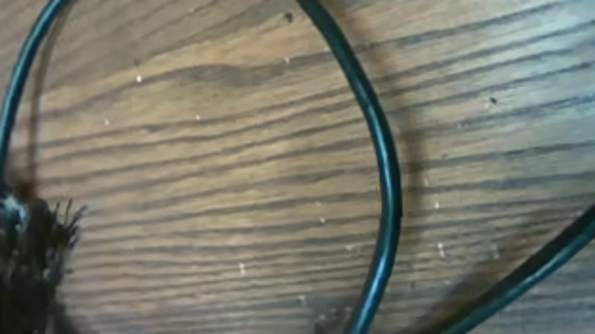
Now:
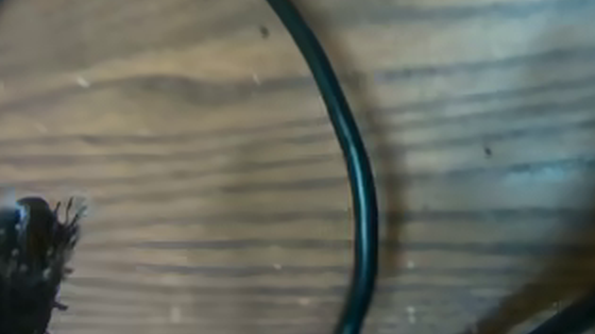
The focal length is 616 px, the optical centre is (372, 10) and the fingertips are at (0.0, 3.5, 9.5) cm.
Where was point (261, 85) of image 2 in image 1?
[292, 64]
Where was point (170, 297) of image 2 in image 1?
[236, 255]
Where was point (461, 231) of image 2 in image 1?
[477, 172]
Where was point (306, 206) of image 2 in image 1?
[342, 164]
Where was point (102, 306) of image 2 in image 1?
[180, 269]
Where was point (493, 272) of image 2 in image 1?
[508, 204]
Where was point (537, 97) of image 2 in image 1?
[532, 47]
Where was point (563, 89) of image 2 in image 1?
[555, 38]
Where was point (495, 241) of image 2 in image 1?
[507, 177]
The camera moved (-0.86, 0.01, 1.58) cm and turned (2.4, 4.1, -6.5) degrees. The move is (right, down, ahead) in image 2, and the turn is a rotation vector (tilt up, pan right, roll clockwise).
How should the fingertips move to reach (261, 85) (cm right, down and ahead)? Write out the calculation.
Match in image 1: (292, 64)
Lens distortion: small
With the camera's turn undone = (292, 64) rotated by (-2.4, -4.1, 6.5) degrees = (239, 79)
Parallax in x = 239 - 261 = -22 px
Pixels from centre = 239 - 372 = -133 px
Depth = (focal length * move right - pixels from centre * move ahead) / parallax = (616 * (-0.86) - (-133) * 1.58) / (-22) = (-529.76 - (-210.14)) / (-22) = -319.62 / (-22) = 14.5 cm
Right of the camera = (x - centre x) * depth / focal length = (261 - 372) * 14.5 / 616 = -2.6 cm
Down from the camera = (y - centre y) * depth / focal length = (85 - 10) * 14.5 / 616 = 1.8 cm
From the fingertips = (right, down, depth) - fingertips = (-2.6, 1.8, 14.5) - (0.0, 3.5, 9.5) = (-2.6, -1.7, 5.0) cm
Between the fingers? no
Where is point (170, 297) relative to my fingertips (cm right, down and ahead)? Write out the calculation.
Match in image 1: (236, 255)
Lens distortion: small
With the camera's turn undone = (236, 255) rotated by (-2.4, -4.1, 6.5) degrees = (157, 270)
Parallax in y = 270 - 297 = -27 px
Pixels from centre = 270 - 10 = 260 px
Depth = (focal length * move down - pixels from centre * move ahead) / parallax = (616 * 0.01 - 260 * 1.58) / (-27) = (6.16 - 410.8) / (-27) = -404.64 / (-27) = 15.0 cm
Right of the camera = (x - centre x) * depth / focal length = (170 - 372) * 15.0 / 616 = -4.9 cm
Down from the camera = (y - centre y) * depth / focal length = (297 - 10) * 15.0 / 616 = 7.0 cm
From the fingertips = (right, down, depth) - fingertips = (-4.9, 7.0, 15.0) - (0.0, 3.5, 9.5) = (-4.9, 3.5, 5.5) cm
Between the fingers? no
